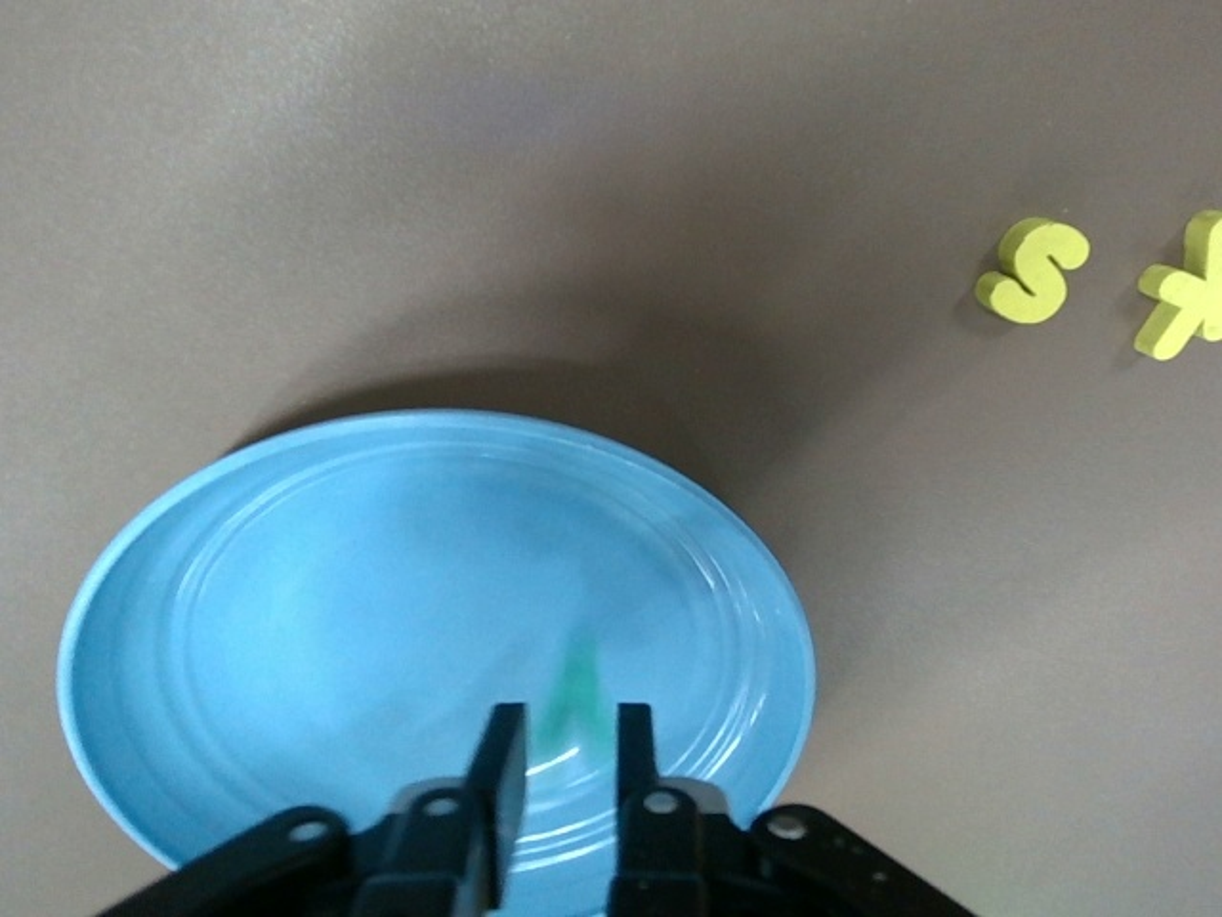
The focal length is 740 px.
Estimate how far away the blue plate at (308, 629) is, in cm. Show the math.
Actual size ≈ 18.6 cm
Edges: (75, 601), (812, 709)
Apparent size = sqrt((812 - 75)^2 + (709 - 601)^2) = 745 px
Distance = focal length * actual size / apparent size = 740 * 18.6 / 745 = 18.5 cm
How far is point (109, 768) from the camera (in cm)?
19.6
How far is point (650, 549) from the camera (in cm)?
19.8
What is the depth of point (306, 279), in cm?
16.7
